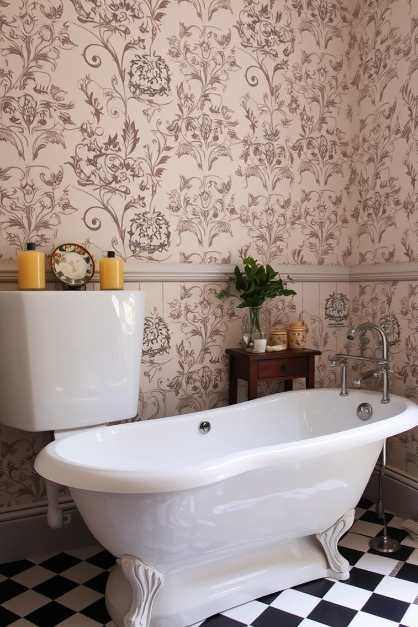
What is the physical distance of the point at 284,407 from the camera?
226 cm

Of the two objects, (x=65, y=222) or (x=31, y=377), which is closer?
(x=31, y=377)

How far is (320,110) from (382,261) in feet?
2.65

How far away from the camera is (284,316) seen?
2571 mm

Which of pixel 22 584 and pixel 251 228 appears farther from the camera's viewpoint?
pixel 251 228

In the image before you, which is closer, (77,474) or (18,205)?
(77,474)

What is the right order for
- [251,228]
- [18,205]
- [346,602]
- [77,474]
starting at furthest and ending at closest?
[251,228], [18,205], [346,602], [77,474]

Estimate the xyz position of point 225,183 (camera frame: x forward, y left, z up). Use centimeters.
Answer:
(240, -7, 58)

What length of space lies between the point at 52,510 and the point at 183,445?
0.53m

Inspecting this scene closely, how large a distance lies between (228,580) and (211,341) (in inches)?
41.0

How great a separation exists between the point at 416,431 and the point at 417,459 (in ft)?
0.41

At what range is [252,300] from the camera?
2.28m

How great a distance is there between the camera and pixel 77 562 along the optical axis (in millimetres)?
1960

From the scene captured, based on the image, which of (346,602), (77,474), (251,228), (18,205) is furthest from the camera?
(251,228)

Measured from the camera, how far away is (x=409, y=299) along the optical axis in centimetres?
233

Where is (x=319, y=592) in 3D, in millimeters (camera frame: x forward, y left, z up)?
(1718, -380, -954)

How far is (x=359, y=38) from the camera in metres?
2.66

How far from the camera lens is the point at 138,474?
1303 millimetres

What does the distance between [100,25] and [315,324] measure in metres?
1.61

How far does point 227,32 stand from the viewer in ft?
7.85

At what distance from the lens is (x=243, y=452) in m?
1.45

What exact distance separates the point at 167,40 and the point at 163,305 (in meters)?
1.10

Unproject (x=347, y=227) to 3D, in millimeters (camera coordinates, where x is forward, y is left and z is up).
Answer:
(2730, -716, 440)
